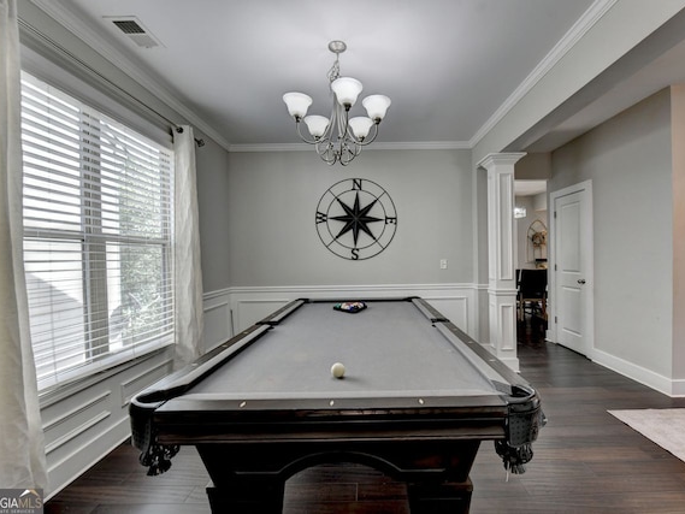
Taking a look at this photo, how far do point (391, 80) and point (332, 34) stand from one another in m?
0.67

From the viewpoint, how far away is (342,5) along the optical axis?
174 centimetres

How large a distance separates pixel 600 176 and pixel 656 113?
0.82 m

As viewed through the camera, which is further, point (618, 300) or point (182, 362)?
point (618, 300)

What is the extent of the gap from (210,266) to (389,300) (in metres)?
1.89

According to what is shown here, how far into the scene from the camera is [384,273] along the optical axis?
400cm

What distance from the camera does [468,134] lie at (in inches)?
144

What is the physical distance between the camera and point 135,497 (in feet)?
5.60

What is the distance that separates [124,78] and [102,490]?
2485 mm

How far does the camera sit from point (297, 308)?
2794 mm

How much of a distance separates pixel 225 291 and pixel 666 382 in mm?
4250

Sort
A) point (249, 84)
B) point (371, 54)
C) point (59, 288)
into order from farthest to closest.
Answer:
point (249, 84)
point (371, 54)
point (59, 288)

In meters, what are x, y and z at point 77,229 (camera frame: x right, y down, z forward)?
(-1.50, -0.16, 1.94)

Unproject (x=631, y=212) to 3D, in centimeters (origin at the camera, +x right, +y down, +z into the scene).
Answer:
(275, -42, 309)

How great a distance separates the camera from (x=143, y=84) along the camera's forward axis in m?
2.48

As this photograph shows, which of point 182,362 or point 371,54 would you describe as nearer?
point 371,54

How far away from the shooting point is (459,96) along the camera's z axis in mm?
2769

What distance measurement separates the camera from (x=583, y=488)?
167 centimetres

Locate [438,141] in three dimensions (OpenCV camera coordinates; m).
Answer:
(1.14, -1.36, 3.90)

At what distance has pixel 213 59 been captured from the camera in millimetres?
2252

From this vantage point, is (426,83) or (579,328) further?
(579,328)

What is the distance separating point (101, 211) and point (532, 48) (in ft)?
9.44

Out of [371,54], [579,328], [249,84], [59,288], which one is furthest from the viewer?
[579,328]
